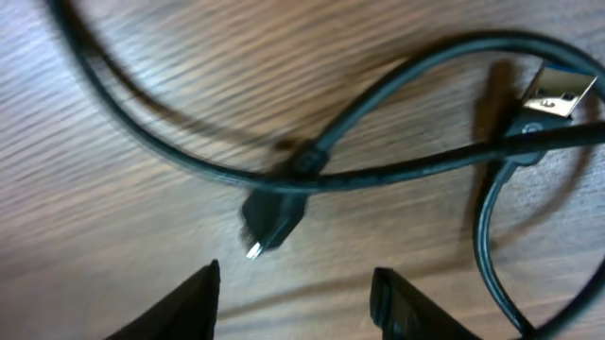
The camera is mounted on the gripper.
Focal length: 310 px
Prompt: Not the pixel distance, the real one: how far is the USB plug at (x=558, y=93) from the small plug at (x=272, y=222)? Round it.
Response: 4 inches

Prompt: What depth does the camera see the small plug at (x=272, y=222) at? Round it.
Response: 5 inches

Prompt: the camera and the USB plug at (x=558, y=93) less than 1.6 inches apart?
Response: no

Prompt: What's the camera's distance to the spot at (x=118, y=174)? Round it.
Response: 5 inches

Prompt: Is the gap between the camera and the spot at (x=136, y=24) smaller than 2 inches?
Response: no

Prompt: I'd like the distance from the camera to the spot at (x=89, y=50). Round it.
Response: 4 inches

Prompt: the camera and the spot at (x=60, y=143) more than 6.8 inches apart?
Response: no

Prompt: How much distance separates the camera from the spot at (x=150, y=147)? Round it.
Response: 4 inches

